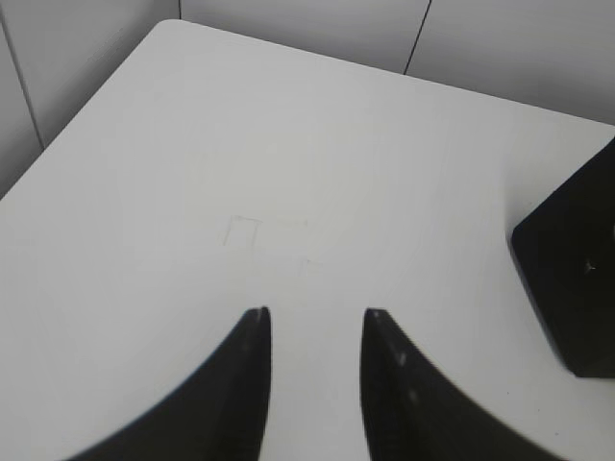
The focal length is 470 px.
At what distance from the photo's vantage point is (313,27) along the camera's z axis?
2.090 feet

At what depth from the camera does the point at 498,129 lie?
0.580 m

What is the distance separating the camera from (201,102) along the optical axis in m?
0.525

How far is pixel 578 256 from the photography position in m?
0.370

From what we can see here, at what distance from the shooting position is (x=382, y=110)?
1.876 ft

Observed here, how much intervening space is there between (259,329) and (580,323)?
1.118 feet

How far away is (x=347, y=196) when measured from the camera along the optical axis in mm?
462

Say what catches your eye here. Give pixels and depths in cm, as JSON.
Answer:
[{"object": "bag", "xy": [572, 279], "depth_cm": 37.3}]

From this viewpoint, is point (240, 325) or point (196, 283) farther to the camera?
point (196, 283)

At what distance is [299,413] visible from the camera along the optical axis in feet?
1.042

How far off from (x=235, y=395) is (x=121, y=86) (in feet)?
1.703

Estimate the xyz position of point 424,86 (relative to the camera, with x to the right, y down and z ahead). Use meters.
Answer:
(0.150, -0.172, 0.622)

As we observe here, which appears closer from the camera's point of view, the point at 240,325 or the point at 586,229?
the point at 240,325

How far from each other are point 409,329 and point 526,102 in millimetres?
464

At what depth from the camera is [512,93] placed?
26.63 inches

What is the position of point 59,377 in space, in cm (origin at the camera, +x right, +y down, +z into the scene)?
(-16.5, 10.5, 31.3)

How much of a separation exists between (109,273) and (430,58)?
1.650 feet

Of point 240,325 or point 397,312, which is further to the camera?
point 397,312
